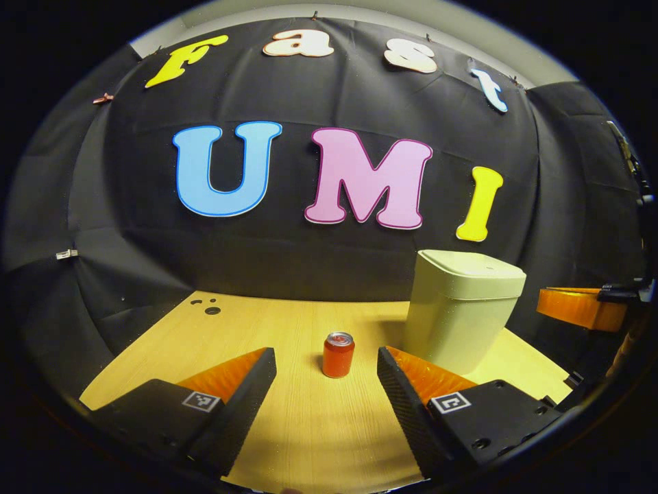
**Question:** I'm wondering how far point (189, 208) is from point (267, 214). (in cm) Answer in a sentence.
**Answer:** The distance is about 25.1 centimetres.

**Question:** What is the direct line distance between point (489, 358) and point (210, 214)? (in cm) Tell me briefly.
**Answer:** ~92.2 centimetres

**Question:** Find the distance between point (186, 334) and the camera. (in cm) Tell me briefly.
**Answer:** 46.3 centimetres.

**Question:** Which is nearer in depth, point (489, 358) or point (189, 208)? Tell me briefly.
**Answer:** Should be point (489, 358).

